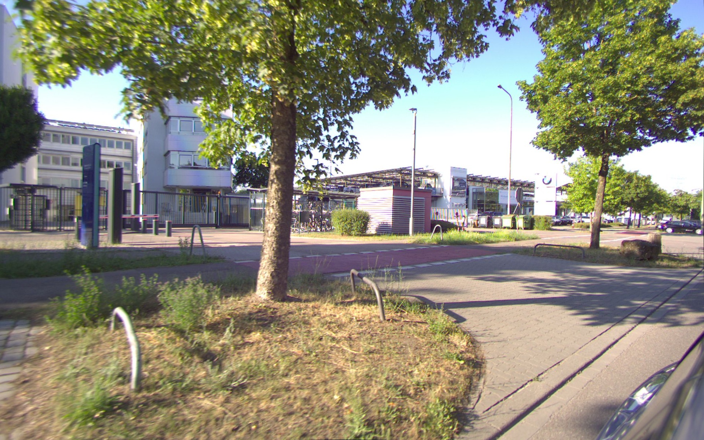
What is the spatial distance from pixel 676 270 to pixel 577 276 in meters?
4.28

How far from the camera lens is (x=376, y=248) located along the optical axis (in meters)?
12.4

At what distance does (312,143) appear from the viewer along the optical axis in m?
5.37

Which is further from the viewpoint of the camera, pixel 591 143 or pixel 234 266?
pixel 591 143

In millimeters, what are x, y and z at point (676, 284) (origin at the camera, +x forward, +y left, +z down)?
(8084, -7310, 1475)

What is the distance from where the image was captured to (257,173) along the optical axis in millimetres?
54561

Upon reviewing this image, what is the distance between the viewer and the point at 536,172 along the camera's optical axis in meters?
39.1

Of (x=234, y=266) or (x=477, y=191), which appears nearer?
(x=234, y=266)

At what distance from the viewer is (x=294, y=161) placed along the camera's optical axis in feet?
15.9

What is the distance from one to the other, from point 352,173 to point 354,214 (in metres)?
49.8

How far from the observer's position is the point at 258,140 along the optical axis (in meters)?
5.01

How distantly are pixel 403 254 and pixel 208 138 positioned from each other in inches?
275

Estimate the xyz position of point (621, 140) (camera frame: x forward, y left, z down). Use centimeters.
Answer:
(1377, -1038, -274)

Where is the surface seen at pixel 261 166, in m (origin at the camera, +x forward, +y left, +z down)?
(55.04, 12.89, -7.14)

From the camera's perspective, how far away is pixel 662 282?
8.34 meters

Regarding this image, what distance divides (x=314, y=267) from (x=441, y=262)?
373 centimetres

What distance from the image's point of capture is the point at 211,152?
6288 mm

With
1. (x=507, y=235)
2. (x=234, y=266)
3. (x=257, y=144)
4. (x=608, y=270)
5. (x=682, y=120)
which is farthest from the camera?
(x=507, y=235)

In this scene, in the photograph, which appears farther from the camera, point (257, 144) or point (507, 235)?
point (507, 235)

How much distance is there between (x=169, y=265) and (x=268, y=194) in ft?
15.2

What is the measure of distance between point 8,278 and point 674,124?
814 inches

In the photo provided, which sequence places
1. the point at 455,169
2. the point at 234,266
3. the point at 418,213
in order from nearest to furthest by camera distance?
the point at 234,266 → the point at 418,213 → the point at 455,169

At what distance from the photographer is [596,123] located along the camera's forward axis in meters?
13.1
